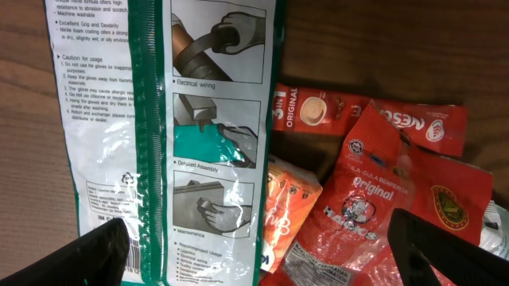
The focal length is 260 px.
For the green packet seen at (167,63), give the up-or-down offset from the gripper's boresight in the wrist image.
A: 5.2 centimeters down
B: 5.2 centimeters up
B
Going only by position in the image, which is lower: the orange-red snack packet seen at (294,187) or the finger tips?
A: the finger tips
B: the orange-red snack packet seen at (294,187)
A
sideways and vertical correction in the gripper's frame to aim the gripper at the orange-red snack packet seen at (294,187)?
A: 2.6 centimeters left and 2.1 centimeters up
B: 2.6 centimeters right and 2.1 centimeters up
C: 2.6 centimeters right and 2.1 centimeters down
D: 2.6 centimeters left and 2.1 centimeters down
C
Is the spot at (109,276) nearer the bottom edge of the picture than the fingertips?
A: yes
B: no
A
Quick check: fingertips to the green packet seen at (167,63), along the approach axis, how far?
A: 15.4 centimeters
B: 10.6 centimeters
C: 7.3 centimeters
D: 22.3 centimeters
C
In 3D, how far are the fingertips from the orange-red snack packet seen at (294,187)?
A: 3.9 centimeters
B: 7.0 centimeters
B
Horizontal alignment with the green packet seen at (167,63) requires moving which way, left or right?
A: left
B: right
A
